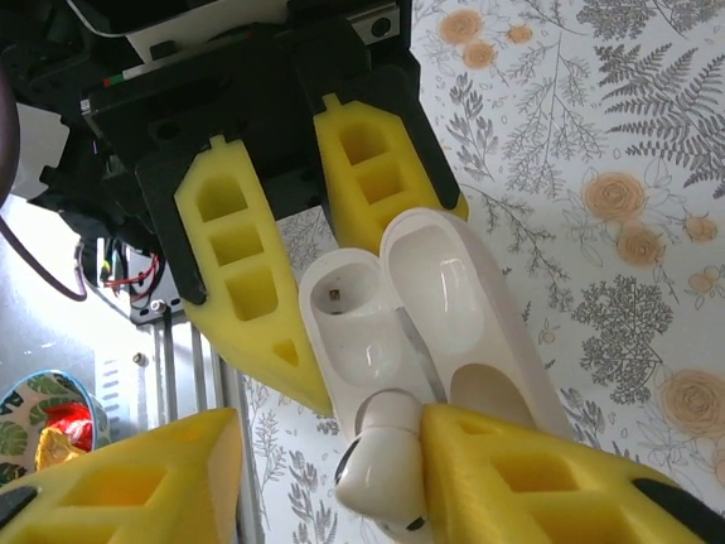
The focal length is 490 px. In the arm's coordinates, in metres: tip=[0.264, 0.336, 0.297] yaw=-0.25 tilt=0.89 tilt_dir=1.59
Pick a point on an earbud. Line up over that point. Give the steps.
Earbud: pixel (385, 470)
Spot straight below the gripper: (337, 429)
Gap right in the picture ≈ 0.011 m
Gap up in the picture ≈ -0.006 m
Picture right, in the arm's axes = (cos(yaw), sin(yaw)) = (cos(-0.25), sin(-0.25)) = (0.969, -0.247)
Picture up, in the arm's axes = (-sin(yaw), cos(yaw)) = (0.247, 0.969)
Move = gap right × picture right + gap up × picture up = 0.011 × (0.969, -0.247) + (-0.006) × (0.247, 0.969) = (0.009, -0.009) m
New position = tip + move = (0.264, 0.336) + (0.009, -0.009) = (0.273, 0.327) m
Distance to move = √(0.009² + (-0.009)²) = 0.013 m
Lined up already (within 0.02 m)? 0.013 < 0.02, so yes
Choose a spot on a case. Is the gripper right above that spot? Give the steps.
Case: pixel (359, 304)
Spot straight below the gripper: (337, 429)
Gap right in the picture ≈ 0.005 m
Gap up in the picture ≈ 0.026 m
Picture right, in the arm's axes = (cos(yaw), sin(yaw)) = (cos(-0.25), sin(-0.25)) = (0.969, -0.247)
Picture up, in the arm's axes = (-sin(yaw), cos(yaw)) = (0.247, 0.969)
Move = gap right × picture right + gap up × picture up = 0.005 × (0.969, -0.247) + 0.026 × (0.247, 0.969) = (0.011, 0.024) m
New position = tip + move = (0.264, 0.336) + (0.011, 0.024) = (0.275, 0.360) m
Distance to move = √(0.011² + 0.024²) = 0.026 m
Lined up (within 0.02 m)? 0.026 ≥ 0.02, so no
